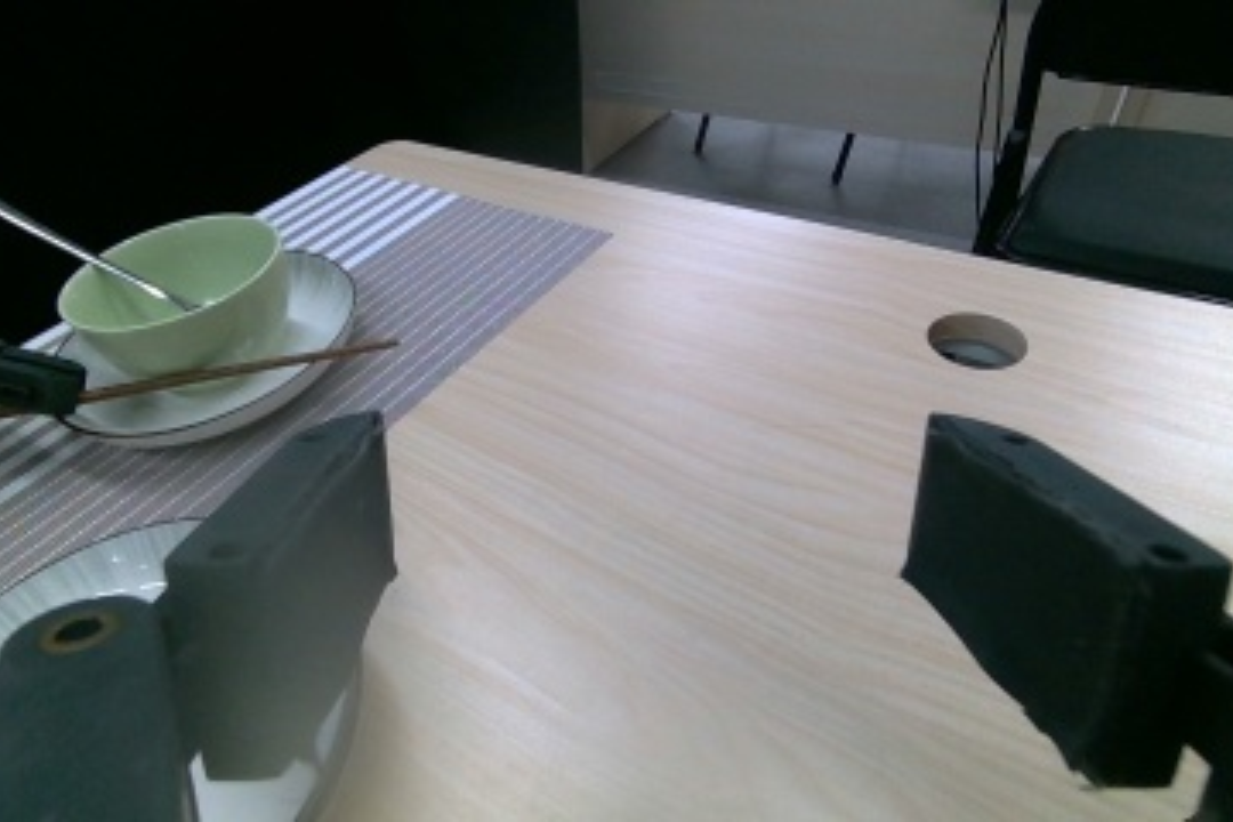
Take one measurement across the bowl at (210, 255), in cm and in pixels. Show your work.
True size ~ 12.2 cm
Edge pixels: (64, 316), (286, 276)
Size in the image = sqrt((286 - 64)**2 + (316 - 276)**2) = 226 px
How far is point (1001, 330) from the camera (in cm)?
40.6
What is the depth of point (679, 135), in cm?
221.0
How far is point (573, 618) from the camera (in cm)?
30.5
